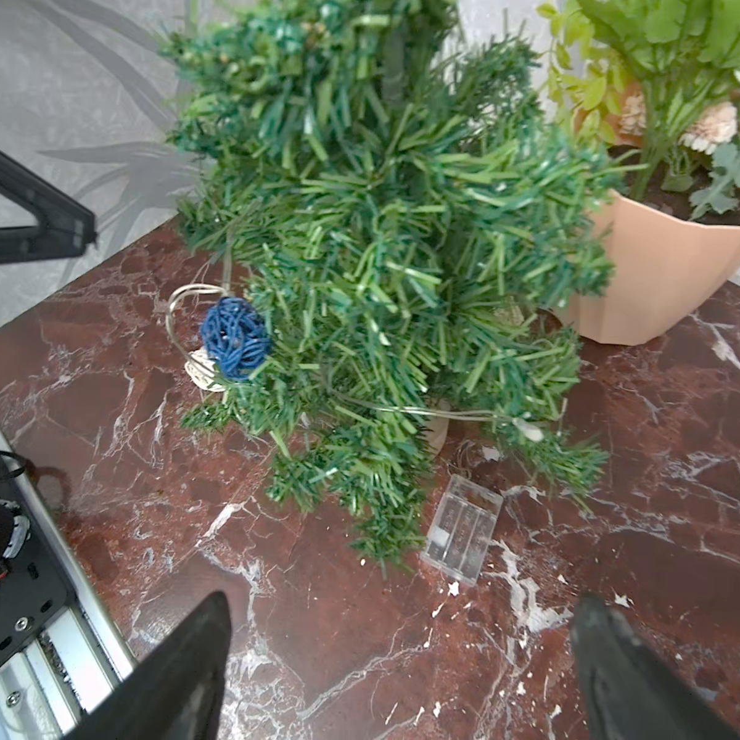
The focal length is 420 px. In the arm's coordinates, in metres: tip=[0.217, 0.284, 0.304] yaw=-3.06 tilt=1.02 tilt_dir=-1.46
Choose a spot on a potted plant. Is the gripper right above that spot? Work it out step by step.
Potted plant: at (726, 178)
Spot straight below the gripper: (414, 641)
Gap right in the picture ~ 0.275 m
Gap up in the picture ~ 0.319 m
Picture right, in the arm's axes = (cos(yaw), sin(yaw)) = (cos(-3.06), sin(-3.06)) = (-0.997, -0.082)
Picture up, in the arm's axes = (-sin(yaw), cos(yaw)) = (0.082, -0.997)
Move = gap right * picture right + gap up * picture up = 0.275 * (-0.997, -0.082) + 0.319 * (0.082, -0.997) = (-0.248, -0.341) m
New position = tip + move = (0.217, 0.284) + (-0.248, -0.341) = (-0.031, -0.057) m
Distance to move = sqrt((-0.248)**2 + (-0.341)**2) = 0.422 m
Lined up (within 0.02 m)? 0.422 >= 0.02, so no
